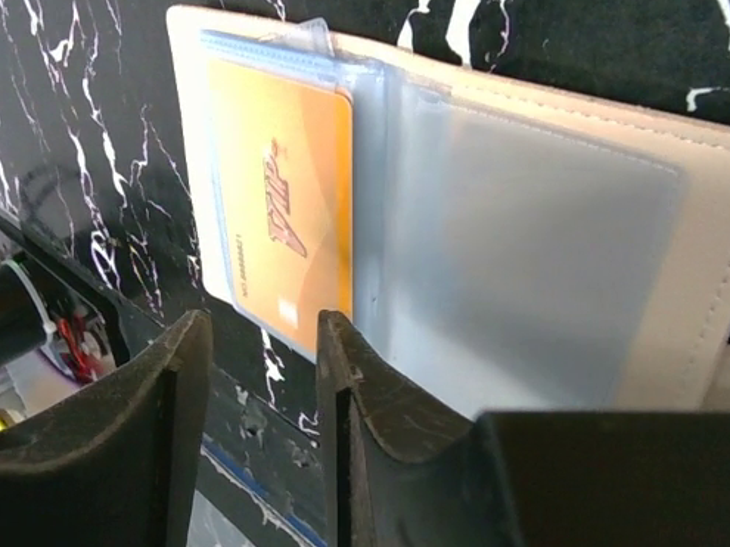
The distance between the camera and the surface at (165, 425) comes out to 3.9 inches.
The Euclidean distance from the surface at (692, 341) to the surface at (43, 49) measures 10.7 inches.
The estimated depth of the surface at (43, 49) from the camera is 10.5 inches.
The depth of the surface at (511, 37) is 4.9 inches.
The camera is separated from the surface at (366, 484) by 2.9 inches.
The surface at (279, 221) has a depth from the camera of 7.2 inches.
Going straight from the surface at (511, 37) to the surface at (165, 425) covers 3.7 inches.
